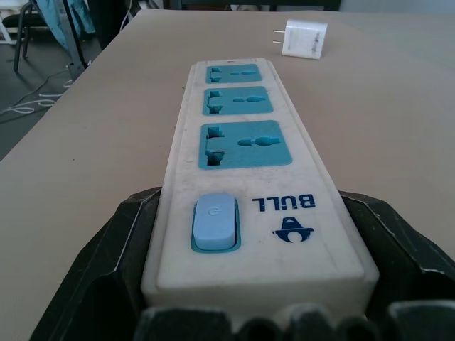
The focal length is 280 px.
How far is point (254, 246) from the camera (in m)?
0.070
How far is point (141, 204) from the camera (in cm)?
7.8
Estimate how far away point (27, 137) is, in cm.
18.8
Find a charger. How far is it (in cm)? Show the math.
Pixel: (303, 39)
Opposite edges: (297, 56), (301, 21)
Size in pixels = √((301 − 297)² + (56 − 21)²) = 35 px
Actual size ≈ 3.7 cm
Depth = focal length × actual size / size in pixels = 280 × 3.7 / 35 = 29.6 cm
